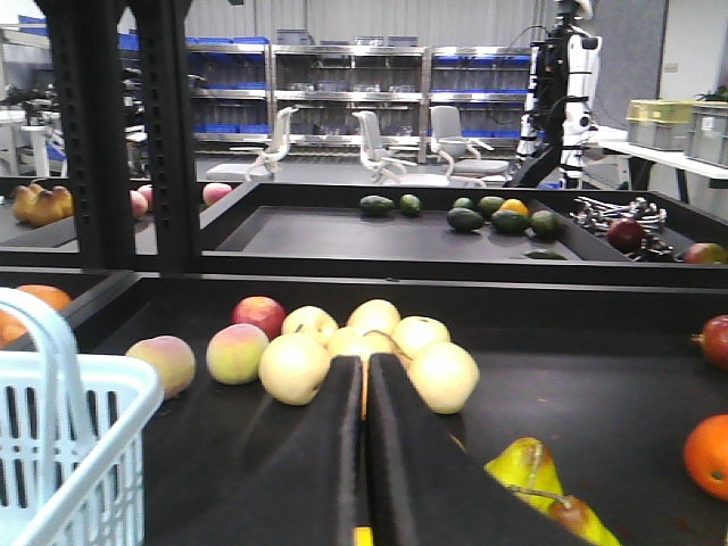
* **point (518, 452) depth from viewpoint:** 45.4 cm
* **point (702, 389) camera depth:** 70.2 cm
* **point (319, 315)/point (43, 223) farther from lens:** point (43, 223)
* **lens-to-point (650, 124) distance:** 266.4 cm
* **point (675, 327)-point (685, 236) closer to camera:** point (675, 327)
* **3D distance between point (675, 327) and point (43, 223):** 137.4 cm
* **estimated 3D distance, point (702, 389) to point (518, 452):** 38.7 cm
